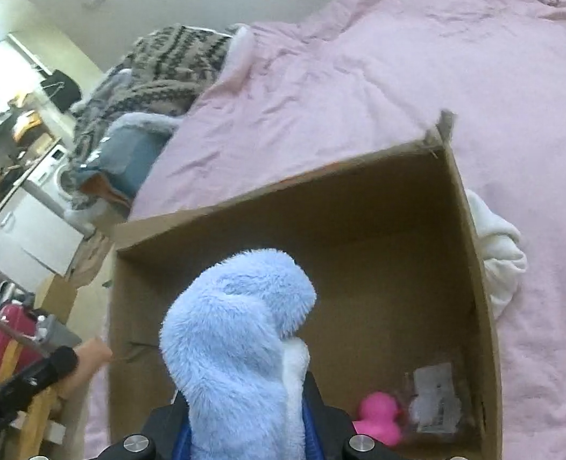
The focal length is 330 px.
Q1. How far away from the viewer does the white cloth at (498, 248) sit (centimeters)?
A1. Close to 22.7 centimeters.

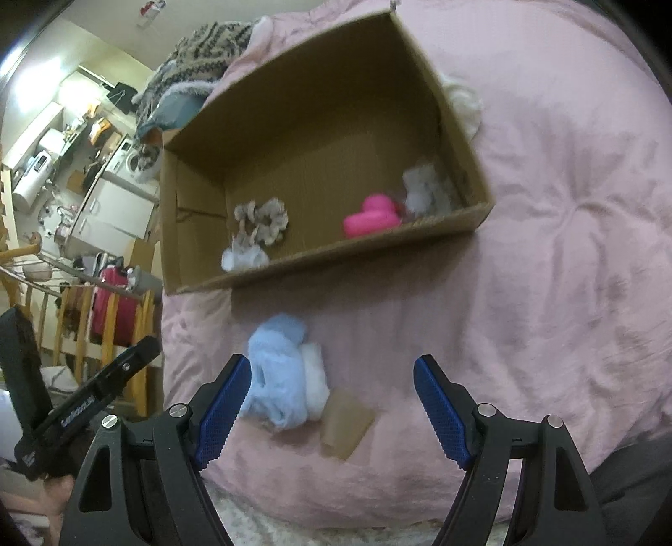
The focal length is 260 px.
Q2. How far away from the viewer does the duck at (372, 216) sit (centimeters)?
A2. Close to 19.0 centimeters.

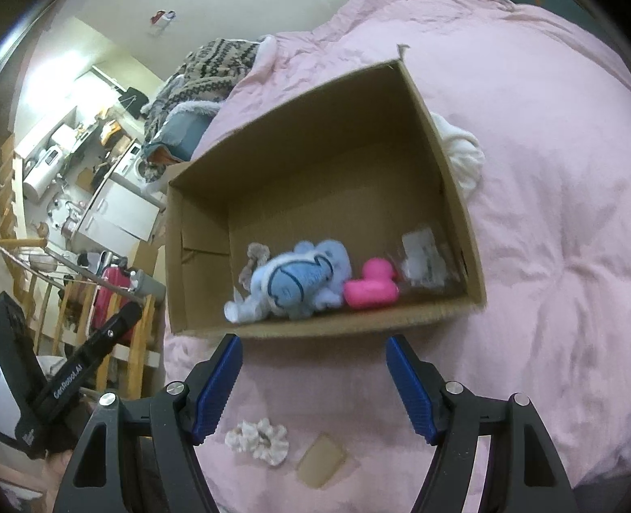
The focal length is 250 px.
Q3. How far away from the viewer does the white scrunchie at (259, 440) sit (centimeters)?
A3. Close to 18.9 centimeters.

